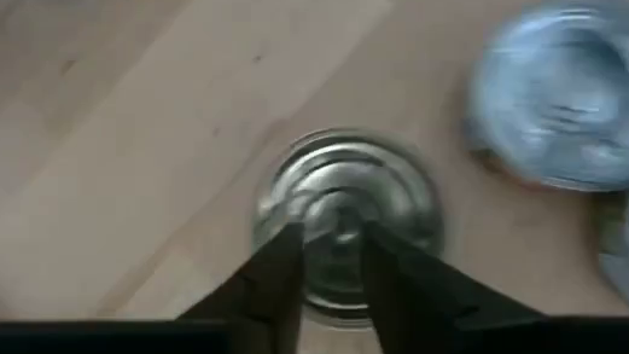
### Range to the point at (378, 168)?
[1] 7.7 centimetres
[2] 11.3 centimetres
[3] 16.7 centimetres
3

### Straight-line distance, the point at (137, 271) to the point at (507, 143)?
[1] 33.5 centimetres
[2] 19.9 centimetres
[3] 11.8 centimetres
2

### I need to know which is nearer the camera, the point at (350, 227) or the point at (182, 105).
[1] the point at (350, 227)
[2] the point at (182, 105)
1

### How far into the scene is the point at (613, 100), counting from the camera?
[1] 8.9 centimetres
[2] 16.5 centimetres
2

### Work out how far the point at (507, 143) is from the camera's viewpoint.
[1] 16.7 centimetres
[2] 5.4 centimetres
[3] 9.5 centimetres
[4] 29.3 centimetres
1

